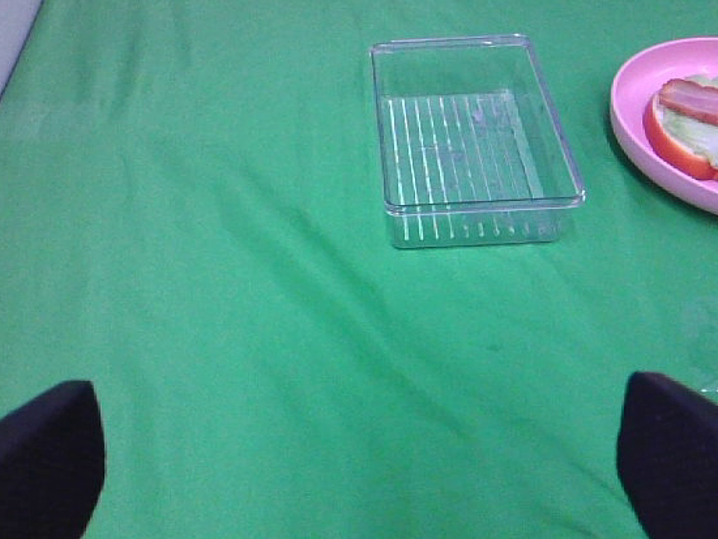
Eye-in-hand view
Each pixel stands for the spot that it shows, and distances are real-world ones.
Length of the straight line joining point <387, 360> and point <452, 276>? Tell me briefly.
=> ~8cm
I'd like the distance from the camera to point <422, 77>. Tell me briefly.
=> Its depth is about 55cm.
I'm trying to figure out if point <167, 470> or point <608, 238> is closer to the camera. Which? Tell me briefly.
=> Point <167, 470>, it seems.
Roughly how far is point <517, 193> from point <445, 463> in the actual scene? Tell me briefly.
=> 22cm or so.
